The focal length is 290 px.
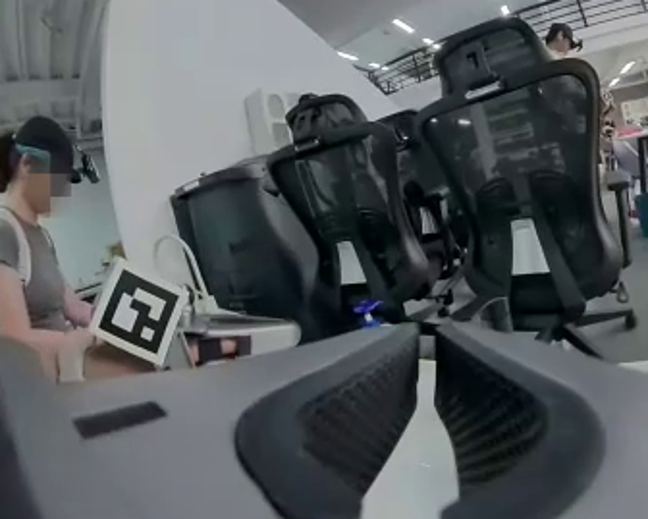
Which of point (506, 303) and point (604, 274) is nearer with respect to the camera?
point (506, 303)

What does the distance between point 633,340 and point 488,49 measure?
1.180m

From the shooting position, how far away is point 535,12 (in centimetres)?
295.2

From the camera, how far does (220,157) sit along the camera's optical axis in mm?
2364

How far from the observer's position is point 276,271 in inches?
50.49

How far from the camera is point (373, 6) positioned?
442.0 cm

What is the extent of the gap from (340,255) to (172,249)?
73.7 centimetres

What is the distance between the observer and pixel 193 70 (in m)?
2.163

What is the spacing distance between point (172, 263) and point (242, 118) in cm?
175.3

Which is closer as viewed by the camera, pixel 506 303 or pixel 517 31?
pixel 506 303

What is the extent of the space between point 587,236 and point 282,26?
3689 millimetres

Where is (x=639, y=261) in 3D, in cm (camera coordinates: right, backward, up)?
(174.6, -105.3, -13.9)

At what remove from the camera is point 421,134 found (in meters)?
0.751

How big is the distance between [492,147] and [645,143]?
5.315 ft

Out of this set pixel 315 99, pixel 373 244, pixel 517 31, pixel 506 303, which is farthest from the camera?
pixel 373 244

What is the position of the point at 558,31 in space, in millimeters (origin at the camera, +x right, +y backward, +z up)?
(1411, -1051, 1424)

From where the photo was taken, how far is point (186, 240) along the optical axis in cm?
144.1

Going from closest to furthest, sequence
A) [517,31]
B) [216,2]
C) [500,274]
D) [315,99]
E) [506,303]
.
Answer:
[506,303]
[517,31]
[500,274]
[315,99]
[216,2]

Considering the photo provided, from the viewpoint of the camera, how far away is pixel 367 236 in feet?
3.319

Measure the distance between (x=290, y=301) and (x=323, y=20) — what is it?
6.177m

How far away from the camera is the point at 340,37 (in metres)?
5.150

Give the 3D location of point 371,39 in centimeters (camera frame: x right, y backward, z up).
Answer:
(72.2, -507.4, 464.5)

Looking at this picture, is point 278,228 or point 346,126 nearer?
point 346,126
